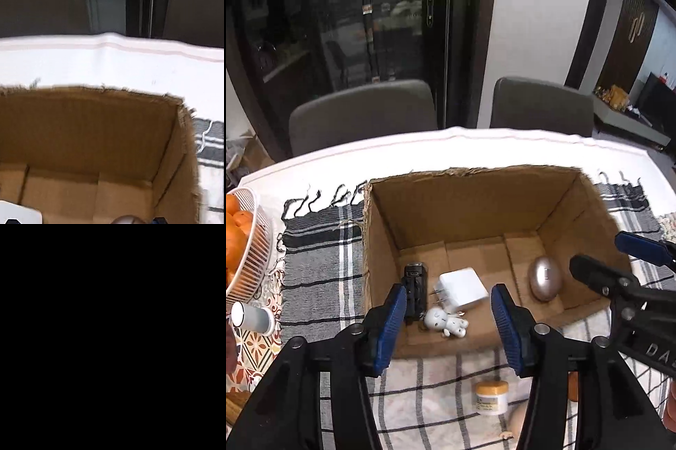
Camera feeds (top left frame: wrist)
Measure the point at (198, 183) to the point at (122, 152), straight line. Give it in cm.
Estimated: 11 centimeters.
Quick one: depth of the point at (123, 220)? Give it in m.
About 0.23 meters from the camera.
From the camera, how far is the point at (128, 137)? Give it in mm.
Looks like 213 millimeters.
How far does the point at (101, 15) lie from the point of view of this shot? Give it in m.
Maybe 1.48 meters.
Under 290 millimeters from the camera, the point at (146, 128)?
Yep.
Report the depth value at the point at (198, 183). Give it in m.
It's 0.13 meters away.
